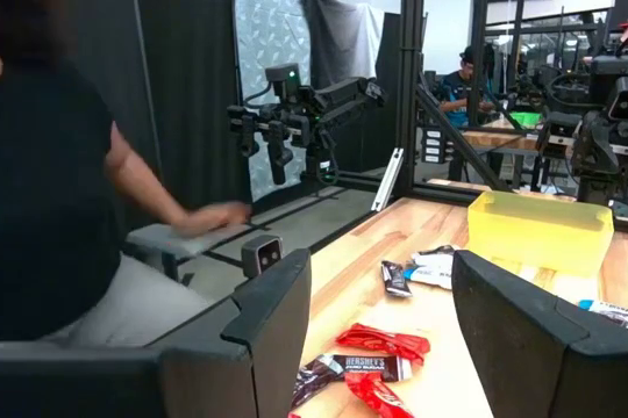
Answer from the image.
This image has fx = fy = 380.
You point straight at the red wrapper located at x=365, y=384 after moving 2 mm to the left and 184 mm down.
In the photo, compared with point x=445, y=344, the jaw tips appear higher.
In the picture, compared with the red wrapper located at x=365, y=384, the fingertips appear higher.
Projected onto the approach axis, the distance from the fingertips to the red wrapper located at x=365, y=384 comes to 137 mm.
